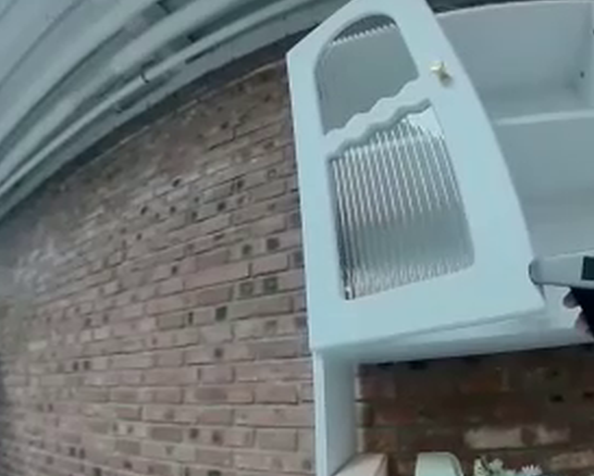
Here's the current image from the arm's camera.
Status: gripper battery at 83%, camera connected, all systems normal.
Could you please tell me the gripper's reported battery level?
83%
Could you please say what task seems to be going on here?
Opening or closing a cabinet door
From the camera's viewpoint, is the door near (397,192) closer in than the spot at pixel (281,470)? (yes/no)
yes
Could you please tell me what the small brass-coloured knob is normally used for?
Pulling something open or closed
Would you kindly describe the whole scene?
A white cabinet with an open door and ribbed, see-through panels stands out against a brick wall. Pale ribbed panelling and a pipe-like strip run across the upper left, and a gripper reaches in from the right edge. A few light-coloured items are partly visible below the cabinet.
